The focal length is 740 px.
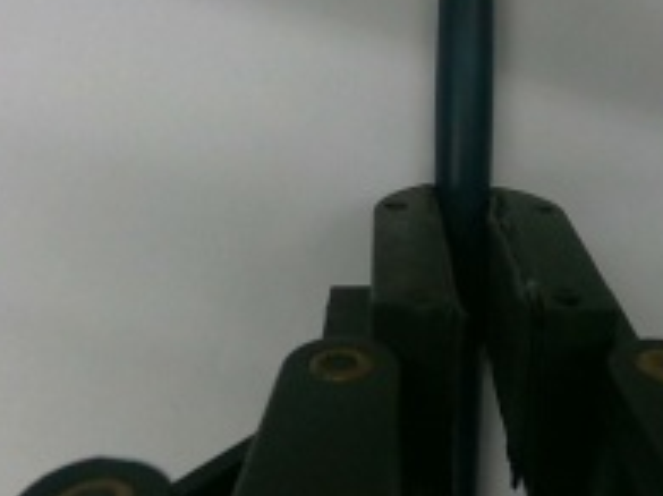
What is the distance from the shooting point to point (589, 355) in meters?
0.069

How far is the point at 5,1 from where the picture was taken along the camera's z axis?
10.4cm

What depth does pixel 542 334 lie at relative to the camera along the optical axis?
0.068m

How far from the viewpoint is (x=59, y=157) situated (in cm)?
10.7

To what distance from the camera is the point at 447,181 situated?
0.311 feet

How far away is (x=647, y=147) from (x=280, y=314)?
56mm

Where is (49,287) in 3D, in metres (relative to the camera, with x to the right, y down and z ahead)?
(-0.041, 0.005, 0.111)

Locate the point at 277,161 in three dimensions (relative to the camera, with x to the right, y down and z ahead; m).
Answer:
(-0.007, -0.012, 0.103)

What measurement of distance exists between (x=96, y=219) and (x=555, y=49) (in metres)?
0.068

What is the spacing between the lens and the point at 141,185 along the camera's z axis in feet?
0.350

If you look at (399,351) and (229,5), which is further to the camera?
(229,5)

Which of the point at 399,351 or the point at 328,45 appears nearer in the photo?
the point at 399,351

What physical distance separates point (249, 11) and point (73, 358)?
0.186 feet

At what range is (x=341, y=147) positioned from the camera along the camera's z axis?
10.2 centimetres

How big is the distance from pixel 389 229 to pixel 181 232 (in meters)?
0.037

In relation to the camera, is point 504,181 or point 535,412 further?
point 504,181

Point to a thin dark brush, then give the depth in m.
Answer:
(464, 66), 0.095 m

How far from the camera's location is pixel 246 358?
0.110 metres
